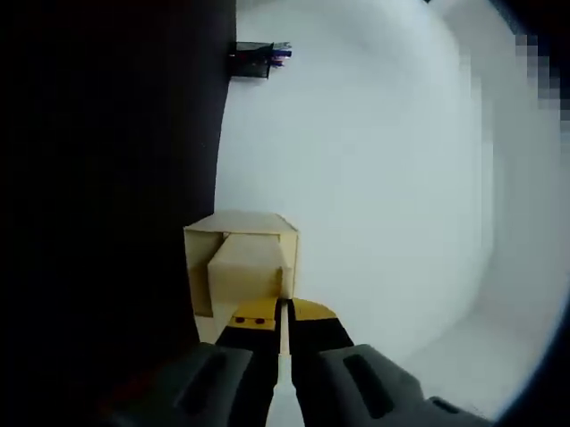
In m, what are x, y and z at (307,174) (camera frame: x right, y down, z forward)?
(0.053, -0.093, 0.446)

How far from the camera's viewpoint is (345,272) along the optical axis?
490 millimetres

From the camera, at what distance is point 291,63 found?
0.407 metres

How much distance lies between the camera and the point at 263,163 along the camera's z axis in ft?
1.403

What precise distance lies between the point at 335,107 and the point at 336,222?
310 millimetres

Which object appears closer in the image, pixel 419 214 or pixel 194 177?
pixel 194 177

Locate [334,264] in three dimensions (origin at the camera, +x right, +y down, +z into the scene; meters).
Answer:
(0.131, 0.137, 0.481)

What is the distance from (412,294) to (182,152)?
2.646ft

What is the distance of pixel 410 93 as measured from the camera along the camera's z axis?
47.5 cm

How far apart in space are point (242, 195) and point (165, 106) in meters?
0.308

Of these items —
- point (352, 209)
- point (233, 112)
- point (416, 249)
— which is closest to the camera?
point (233, 112)

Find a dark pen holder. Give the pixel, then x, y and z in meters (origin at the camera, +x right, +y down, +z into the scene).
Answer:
[259,56], at (-0.060, -0.349, 0.311)

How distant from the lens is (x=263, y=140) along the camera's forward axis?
422 millimetres

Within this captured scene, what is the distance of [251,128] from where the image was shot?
0.415 m

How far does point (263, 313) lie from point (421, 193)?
0.645 m

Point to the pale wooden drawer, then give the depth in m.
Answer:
(242, 267), 0.120 m

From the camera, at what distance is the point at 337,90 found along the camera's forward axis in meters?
0.435

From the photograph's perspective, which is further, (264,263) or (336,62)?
(336,62)

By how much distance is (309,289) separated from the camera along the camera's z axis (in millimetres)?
478
